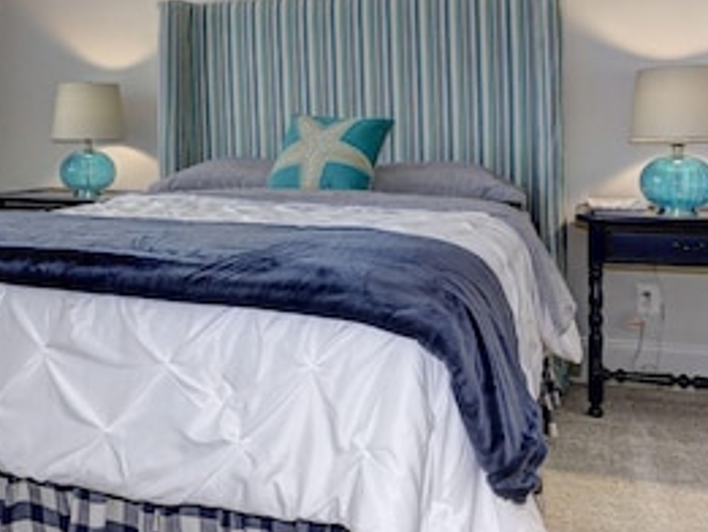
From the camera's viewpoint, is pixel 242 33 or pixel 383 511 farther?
pixel 242 33

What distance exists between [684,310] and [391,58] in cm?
156

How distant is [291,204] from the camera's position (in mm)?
2935

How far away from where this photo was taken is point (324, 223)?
2.44 m

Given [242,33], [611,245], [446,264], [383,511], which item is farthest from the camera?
[242,33]

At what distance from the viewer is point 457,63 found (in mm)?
3711

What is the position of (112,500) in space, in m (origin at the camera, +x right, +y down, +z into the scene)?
(-0.52, 0.50, 1.93)

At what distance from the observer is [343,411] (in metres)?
1.67

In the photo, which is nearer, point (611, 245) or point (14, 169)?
point (611, 245)

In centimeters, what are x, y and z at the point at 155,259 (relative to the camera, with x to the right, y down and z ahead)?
(-43, -2, 189)

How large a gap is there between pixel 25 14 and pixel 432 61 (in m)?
2.29

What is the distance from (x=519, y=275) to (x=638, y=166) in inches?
55.3

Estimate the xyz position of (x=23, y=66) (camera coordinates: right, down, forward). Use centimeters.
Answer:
(-180, -108, 451)

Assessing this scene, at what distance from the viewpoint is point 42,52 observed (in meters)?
4.48

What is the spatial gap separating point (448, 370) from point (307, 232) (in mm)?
684

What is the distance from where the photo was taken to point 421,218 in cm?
260

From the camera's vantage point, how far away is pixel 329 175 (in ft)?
11.2

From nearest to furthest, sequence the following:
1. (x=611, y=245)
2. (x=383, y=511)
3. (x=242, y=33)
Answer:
(x=383, y=511) < (x=611, y=245) < (x=242, y=33)

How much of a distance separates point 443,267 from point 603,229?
1608 millimetres

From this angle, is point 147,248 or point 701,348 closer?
point 147,248

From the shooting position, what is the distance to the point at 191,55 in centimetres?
407

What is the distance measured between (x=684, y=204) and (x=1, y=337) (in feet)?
8.12

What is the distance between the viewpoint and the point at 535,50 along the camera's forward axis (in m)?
3.61
